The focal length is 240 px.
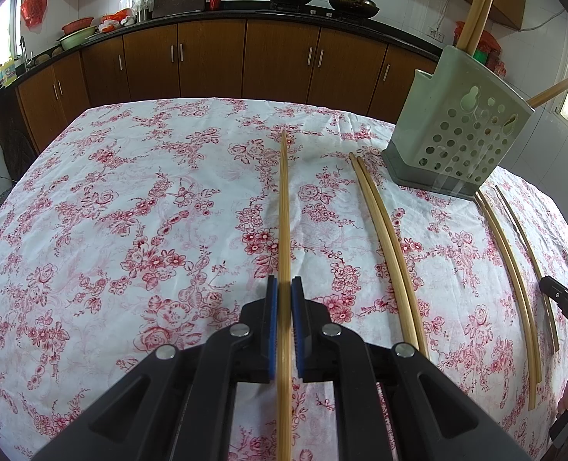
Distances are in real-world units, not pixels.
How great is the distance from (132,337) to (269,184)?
0.480 feet

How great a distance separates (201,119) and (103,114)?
0.607ft

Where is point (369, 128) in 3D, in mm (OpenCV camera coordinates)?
(114, -135, 281)

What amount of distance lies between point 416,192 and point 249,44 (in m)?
1.250

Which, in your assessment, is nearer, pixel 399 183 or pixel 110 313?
pixel 110 313

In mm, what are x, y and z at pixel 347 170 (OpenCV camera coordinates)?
(60, -57, 214)

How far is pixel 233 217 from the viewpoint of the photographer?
161 mm

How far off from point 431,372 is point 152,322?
0.129m

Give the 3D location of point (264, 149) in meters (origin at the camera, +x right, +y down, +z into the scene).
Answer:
(-0.018, -0.077, 0.216)

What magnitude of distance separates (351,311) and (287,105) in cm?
27.2

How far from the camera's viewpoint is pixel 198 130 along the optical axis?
0.228 m

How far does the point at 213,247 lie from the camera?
0.473 ft

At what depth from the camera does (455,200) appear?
0.719ft

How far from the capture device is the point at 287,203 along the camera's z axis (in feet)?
0.568

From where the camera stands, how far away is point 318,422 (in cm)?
8.9

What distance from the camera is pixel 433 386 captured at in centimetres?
4.4

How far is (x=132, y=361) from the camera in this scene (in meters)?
0.093

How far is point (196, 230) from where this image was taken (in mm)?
150

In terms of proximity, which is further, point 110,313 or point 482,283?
point 482,283

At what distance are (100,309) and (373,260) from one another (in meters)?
0.180

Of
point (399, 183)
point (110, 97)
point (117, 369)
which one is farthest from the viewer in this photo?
point (110, 97)

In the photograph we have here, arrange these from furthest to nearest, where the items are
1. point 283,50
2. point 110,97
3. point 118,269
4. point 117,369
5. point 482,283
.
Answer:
point 110,97 > point 283,50 > point 482,283 > point 118,269 > point 117,369

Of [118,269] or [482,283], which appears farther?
[482,283]
